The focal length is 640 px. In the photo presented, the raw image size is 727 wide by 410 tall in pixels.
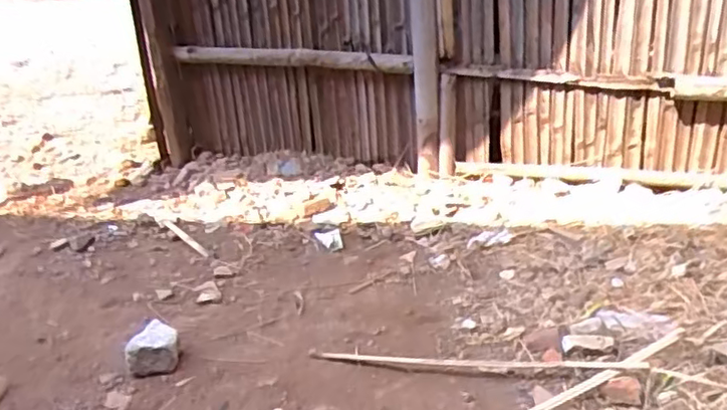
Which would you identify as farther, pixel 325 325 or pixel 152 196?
pixel 152 196

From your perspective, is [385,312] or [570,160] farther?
[570,160]

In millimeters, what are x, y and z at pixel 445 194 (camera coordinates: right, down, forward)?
(263, -34, 2067)

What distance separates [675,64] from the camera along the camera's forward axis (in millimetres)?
1861

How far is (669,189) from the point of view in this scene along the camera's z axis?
6.433 feet

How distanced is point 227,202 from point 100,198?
534 mm

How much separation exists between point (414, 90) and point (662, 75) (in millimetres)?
755

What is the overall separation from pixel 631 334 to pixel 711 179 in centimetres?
84.5

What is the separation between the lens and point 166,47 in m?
2.36

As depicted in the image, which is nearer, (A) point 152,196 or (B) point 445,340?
(B) point 445,340

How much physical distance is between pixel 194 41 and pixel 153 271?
3.511ft

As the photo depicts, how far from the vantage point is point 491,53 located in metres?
2.00

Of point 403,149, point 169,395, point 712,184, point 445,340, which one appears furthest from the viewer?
point 403,149

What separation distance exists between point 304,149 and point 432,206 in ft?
1.95

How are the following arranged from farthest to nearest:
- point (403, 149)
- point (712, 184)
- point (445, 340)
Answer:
point (403, 149) → point (712, 184) → point (445, 340)

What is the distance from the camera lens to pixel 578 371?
4.058ft

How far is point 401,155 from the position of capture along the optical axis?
2253 millimetres

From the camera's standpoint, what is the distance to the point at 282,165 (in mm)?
2293

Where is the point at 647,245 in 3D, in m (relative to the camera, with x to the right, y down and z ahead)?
(0.724, 0.104, 1.643)

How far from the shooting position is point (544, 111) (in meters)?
2.02

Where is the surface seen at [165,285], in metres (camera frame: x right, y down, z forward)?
(-0.538, 0.219, 1.745)

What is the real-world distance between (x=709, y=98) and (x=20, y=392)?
6.344 feet

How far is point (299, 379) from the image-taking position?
4.352ft
